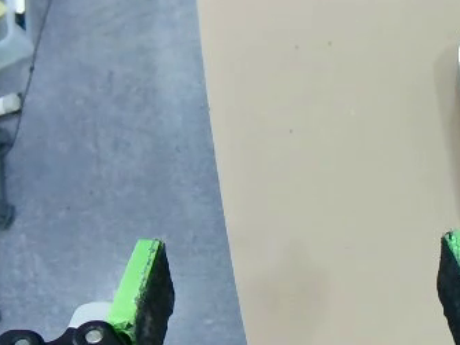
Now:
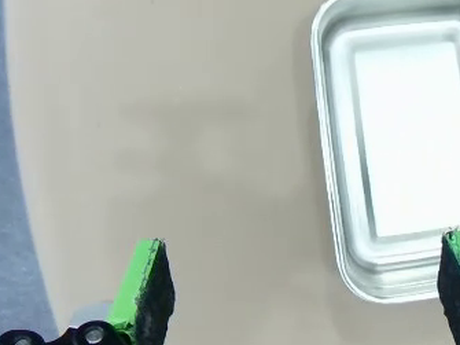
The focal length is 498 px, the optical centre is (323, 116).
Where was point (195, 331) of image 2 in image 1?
[362, 296]
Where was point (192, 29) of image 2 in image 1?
[359, 63]
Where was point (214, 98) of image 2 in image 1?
[378, 111]
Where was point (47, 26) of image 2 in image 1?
[238, 61]
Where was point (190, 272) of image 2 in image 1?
[360, 245]
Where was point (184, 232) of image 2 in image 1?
[356, 213]
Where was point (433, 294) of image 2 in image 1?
out of view
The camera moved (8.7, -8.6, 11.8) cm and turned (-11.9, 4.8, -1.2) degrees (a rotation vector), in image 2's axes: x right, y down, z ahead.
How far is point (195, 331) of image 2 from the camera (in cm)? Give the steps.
In image 1: (362, 296)
Lens distortion: too large to triangulate
Depth ≈ 32.7 cm
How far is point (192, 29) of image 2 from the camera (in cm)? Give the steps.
In image 1: (359, 63)
Lens distortion: small
Corrected for the turn = (359, 63) rotated by (11.9, -4.8, 1.2) degrees = (320, -45)
Parallax in x = 320 − 192 = 128 px
Pixels from centre = 320 − 323 = -3 px
Depth = (focal length × move right − pixels from centre × move ahead) ÷ parallax = (498 × 8.7 − (-3) × 11.8) ÷ 128 = (4332.6 − (-35.4)) ÷ 128 = 4368 ÷ 128 = 34.1 cm
